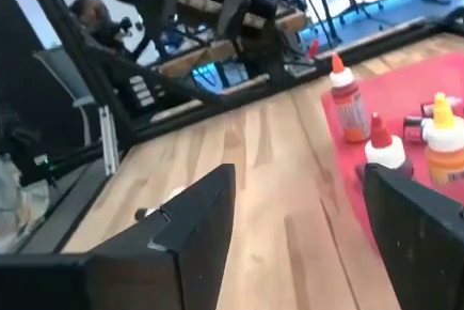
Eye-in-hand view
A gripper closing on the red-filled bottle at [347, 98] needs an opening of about 0.03 m.
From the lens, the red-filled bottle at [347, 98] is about 0.43 m away.
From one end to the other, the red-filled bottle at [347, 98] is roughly 0.12 m.
